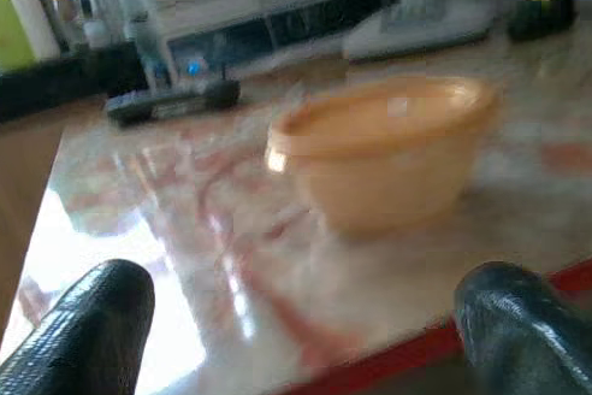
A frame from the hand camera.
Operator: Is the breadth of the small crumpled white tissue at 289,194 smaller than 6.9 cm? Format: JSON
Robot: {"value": null}
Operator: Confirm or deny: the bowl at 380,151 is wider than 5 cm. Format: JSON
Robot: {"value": true}
